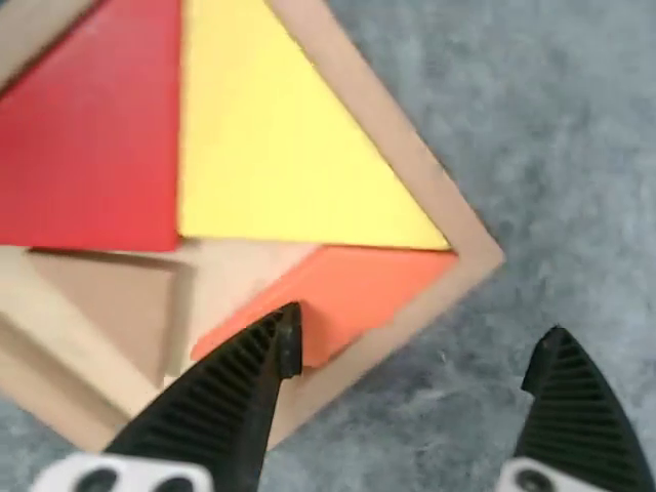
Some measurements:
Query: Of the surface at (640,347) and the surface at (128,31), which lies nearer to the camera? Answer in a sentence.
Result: Of the surface at (640,347) and the surface at (128,31), nearest the camera position is the surface at (128,31).
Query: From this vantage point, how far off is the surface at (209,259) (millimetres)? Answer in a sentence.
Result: Measured from the camera, the surface at (209,259) is 121 millimeters away.
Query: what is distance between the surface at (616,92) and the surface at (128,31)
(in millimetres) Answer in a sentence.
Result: The real-world distance between the surface at (616,92) and the surface at (128,31) is approximately 123 millimeters.
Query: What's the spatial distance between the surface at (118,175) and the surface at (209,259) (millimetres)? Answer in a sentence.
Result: Measured point to point, the surface at (118,175) and the surface at (209,259) are 30 millimeters apart.
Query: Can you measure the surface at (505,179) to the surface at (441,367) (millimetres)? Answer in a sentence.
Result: The surface at (505,179) and the surface at (441,367) are 59 millimeters apart.
